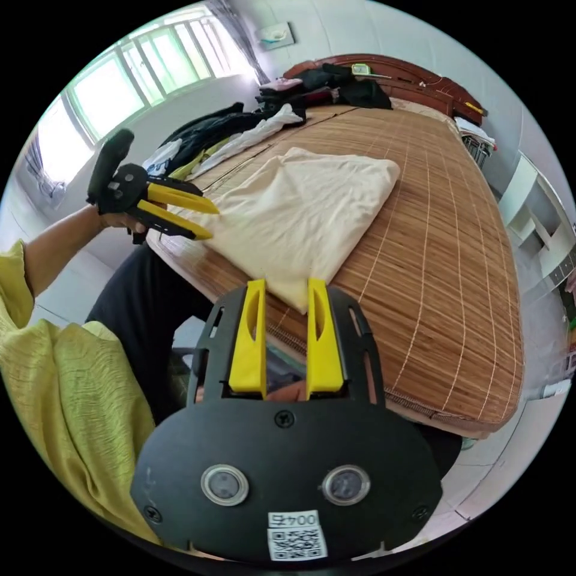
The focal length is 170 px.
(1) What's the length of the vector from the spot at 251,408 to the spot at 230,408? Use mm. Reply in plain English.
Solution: The segment joining the spot at 251,408 and the spot at 230,408 has a length of 7 millimeters.
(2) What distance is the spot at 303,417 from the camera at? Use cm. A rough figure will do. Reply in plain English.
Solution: In this image, the depth of the spot at 303,417 is roughly 4 centimeters.
